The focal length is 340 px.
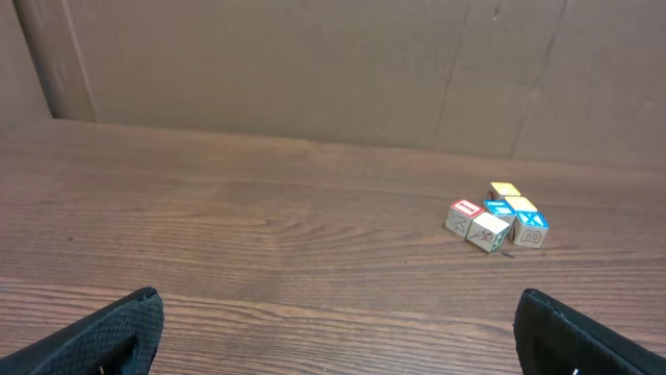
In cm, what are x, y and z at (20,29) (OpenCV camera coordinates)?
(-53.0, -26.8, 56.5)

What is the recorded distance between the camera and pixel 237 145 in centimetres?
58.0

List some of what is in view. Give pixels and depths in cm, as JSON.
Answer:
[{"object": "cardboard wall", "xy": [311, 63], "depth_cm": 55.5}]

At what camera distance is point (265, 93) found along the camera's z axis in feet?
1.922

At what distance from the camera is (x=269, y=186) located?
471mm

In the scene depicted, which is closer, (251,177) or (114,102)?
(251,177)

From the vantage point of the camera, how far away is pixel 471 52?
0.532 metres

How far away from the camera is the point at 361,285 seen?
1.069 feet

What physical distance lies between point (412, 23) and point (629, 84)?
1.226ft

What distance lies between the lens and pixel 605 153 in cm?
60.8

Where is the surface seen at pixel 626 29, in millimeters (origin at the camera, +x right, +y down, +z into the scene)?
(443, -241, 508)

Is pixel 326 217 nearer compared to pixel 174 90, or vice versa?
pixel 326 217

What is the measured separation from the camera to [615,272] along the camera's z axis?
1.203 ft

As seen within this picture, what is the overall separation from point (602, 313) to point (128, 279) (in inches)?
17.50

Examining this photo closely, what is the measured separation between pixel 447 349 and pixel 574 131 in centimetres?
51.4

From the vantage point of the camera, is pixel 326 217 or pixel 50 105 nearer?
pixel 326 217

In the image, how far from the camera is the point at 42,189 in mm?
425

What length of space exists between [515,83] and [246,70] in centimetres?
44.8
